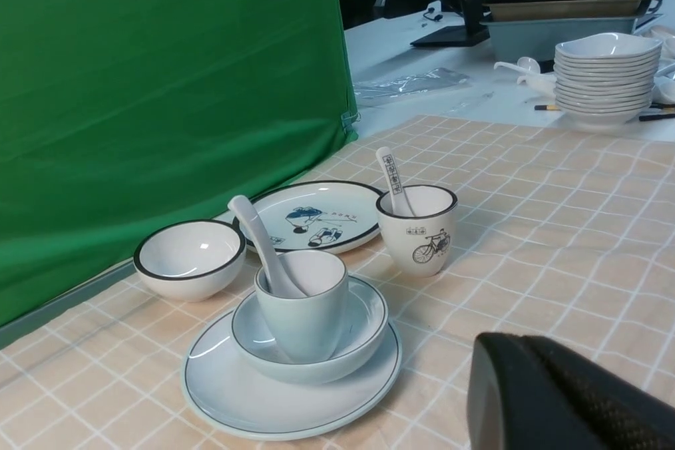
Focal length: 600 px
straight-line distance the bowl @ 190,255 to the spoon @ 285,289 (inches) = 7.5
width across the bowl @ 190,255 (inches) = 4.4
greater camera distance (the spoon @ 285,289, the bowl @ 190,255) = bowl
